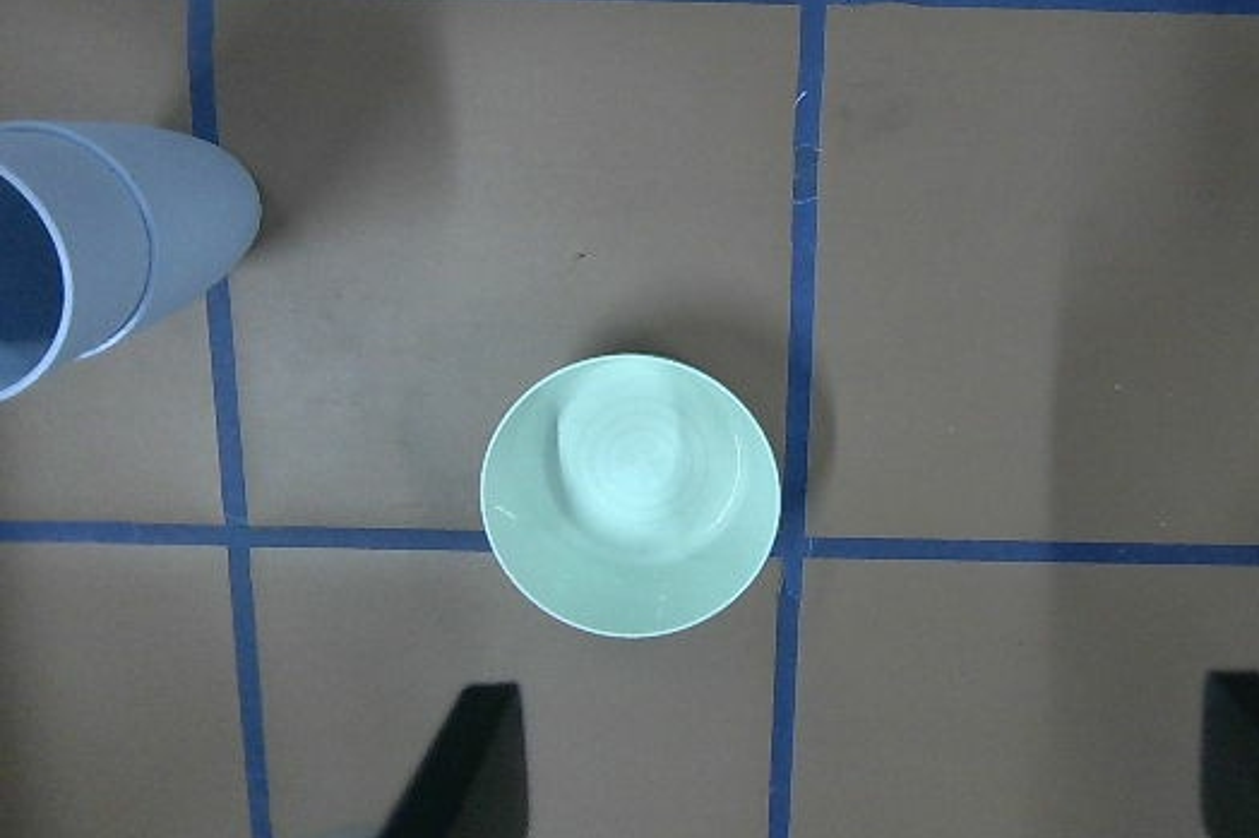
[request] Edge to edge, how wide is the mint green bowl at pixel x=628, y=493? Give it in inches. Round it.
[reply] ~5 in.
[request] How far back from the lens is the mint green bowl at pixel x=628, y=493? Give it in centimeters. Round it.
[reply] ~48 cm.
